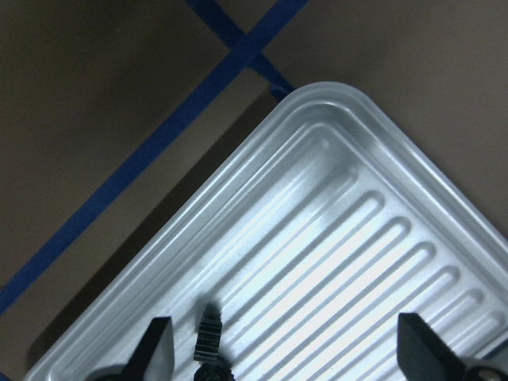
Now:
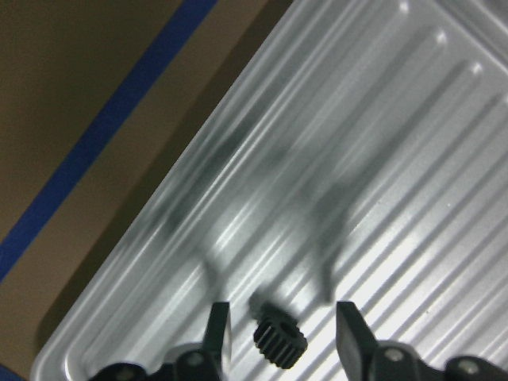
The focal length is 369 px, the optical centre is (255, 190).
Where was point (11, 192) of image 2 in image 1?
[16, 249]
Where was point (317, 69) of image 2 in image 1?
[258, 185]
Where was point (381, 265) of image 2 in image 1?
[298, 331]
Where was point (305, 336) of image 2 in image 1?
[236, 376]
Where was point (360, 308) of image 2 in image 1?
[281, 360]
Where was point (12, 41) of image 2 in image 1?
[24, 140]
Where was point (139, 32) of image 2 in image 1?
[123, 143]
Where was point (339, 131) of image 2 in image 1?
[272, 231]
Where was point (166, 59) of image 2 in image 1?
[142, 165]
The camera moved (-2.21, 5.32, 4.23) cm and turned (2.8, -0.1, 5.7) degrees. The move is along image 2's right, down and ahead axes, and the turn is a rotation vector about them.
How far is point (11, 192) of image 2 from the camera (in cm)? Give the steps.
Match in image 1: (16, 249)
Lens distortion: small
Without the rotation = (16, 249) rotated by (-2.8, 0.1, -5.7) degrees = (22, 291)
Disparity in y = 291 - 192 = 99 px
Pixels from centre = 291 - 190 = 101 px
Depth = (focal length · move down - pixels from centre · move ahead) / disparity = (369 · 5.32 - 101 · 4.23) / 99 = (1963.08 - 427.23) / 99 = 1535.85 / 99 = 15.5 cm
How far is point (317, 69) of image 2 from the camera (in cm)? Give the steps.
Match in image 1: (258, 185)
Lens distortion: small
Without the rotation = (258, 185) rotated by (-2.8, 0.1, -5.7) degrees = (259, 203)
Disparity in y = 203 - 69 = 134 px
Pixels from centre = 203 - 190 = 13 px
Depth = (focal length · move down - pixels from centre · move ahead) / disparity = (369 · 5.32 - 13 · 4.23) / 134 = (1963.08 - 54.99) / 134 = 1908.09 / 134 = 14.2 cm
